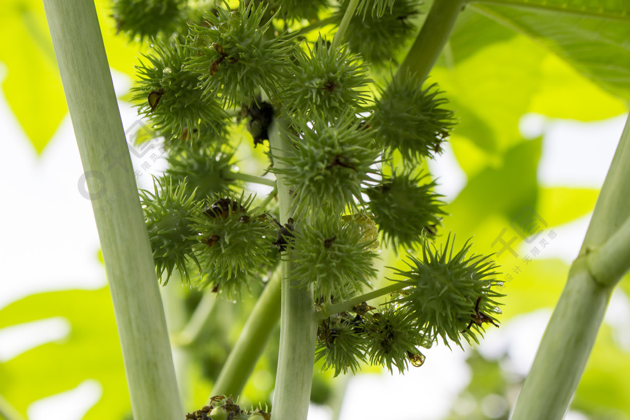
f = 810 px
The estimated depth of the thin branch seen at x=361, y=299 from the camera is 18 cm.
